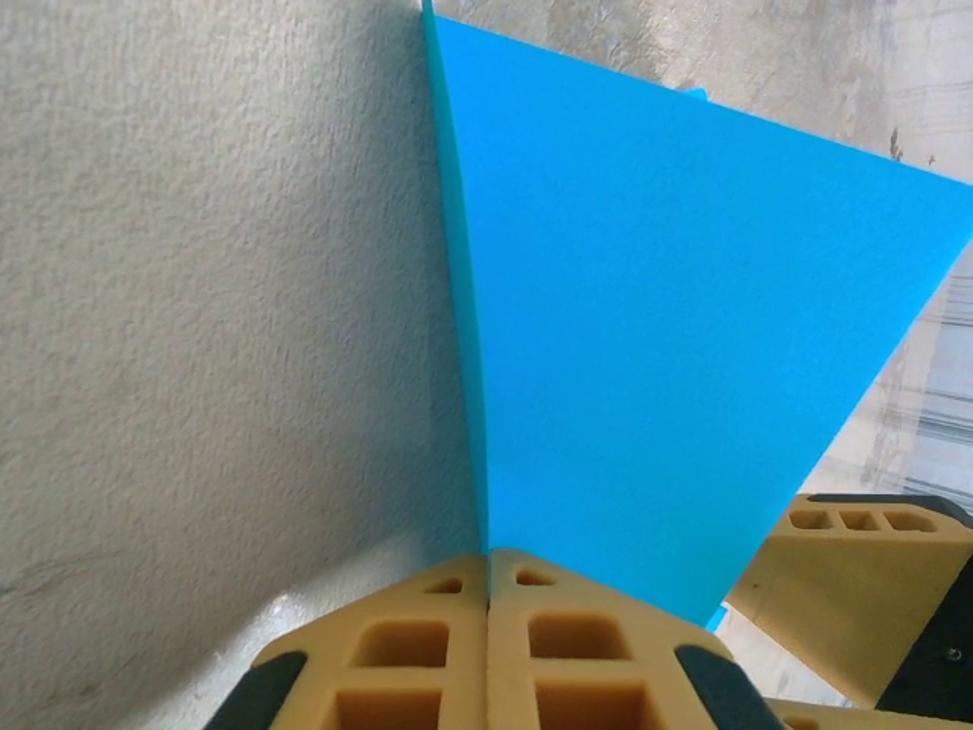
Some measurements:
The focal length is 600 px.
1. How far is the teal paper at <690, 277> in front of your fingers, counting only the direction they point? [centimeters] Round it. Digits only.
3
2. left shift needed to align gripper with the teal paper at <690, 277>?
No.
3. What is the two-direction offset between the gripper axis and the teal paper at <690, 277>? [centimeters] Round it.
right: 4; up: 4
